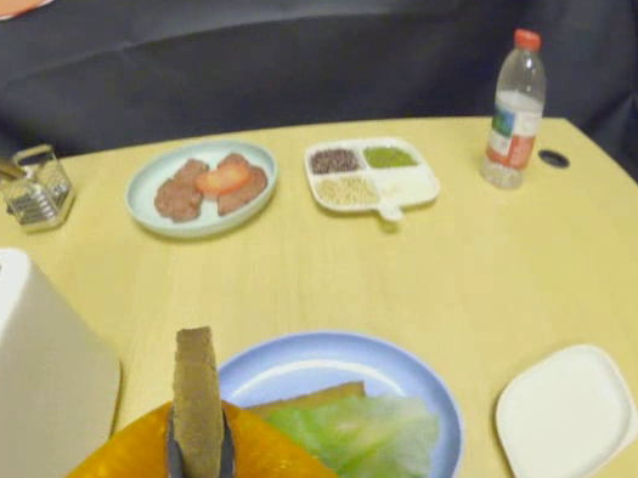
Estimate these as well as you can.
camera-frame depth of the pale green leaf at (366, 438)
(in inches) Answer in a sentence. Measured from the camera, the pale green leaf at (366, 438) is 9.1 inches away.
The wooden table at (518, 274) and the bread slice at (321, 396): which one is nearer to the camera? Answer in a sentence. Of the two, the wooden table at (518, 274) and the bread slice at (321, 396), the one nearest the camera is the bread slice.
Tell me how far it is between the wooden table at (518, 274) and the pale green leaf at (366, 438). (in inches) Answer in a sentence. distance from the wooden table at (518, 274) to the pale green leaf at (366, 438) is roughly 10.1 inches
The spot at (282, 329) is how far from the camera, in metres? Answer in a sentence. The estimated depth of the spot at (282, 329) from the camera is 0.338 metres.
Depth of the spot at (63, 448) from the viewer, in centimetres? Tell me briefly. The spot at (63, 448) is at a depth of 16.8 centimetres.
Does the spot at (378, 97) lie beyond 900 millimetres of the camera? no
